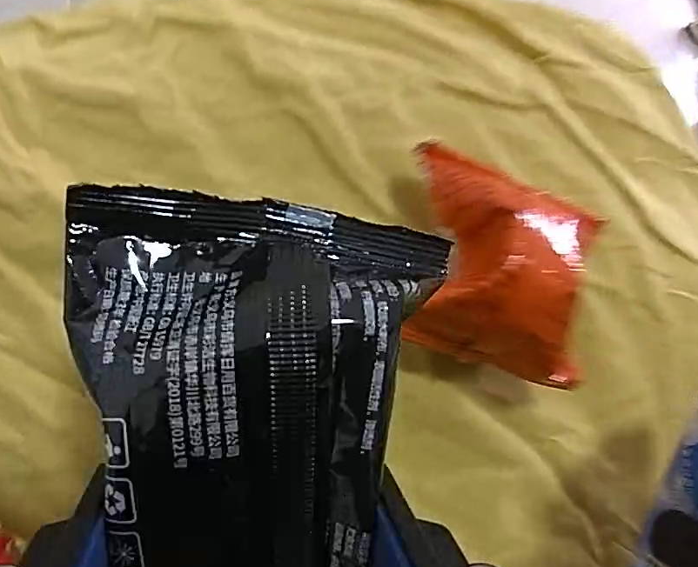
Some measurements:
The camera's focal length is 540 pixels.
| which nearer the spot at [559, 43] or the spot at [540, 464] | the spot at [540, 464] |
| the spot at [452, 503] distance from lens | 194mm |
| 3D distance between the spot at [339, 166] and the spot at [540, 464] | 150mm |
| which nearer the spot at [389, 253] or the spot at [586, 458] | the spot at [389, 253] |
